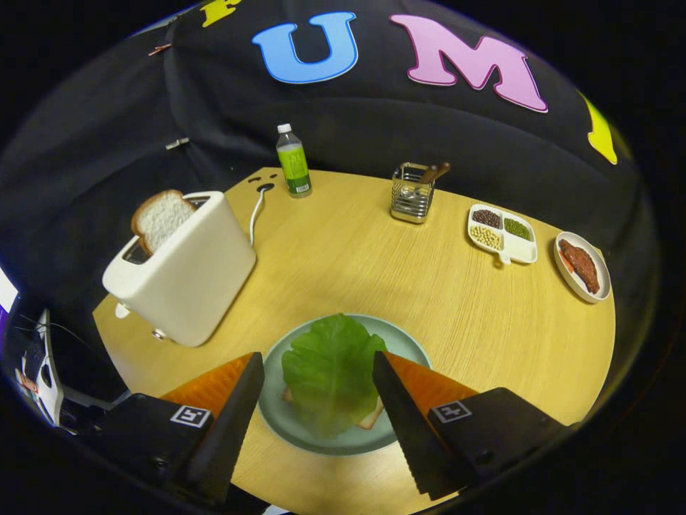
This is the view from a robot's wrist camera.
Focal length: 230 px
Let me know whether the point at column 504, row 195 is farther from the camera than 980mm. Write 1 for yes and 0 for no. 0
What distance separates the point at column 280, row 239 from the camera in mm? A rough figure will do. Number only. 466
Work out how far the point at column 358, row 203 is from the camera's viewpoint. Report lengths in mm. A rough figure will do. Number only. 541
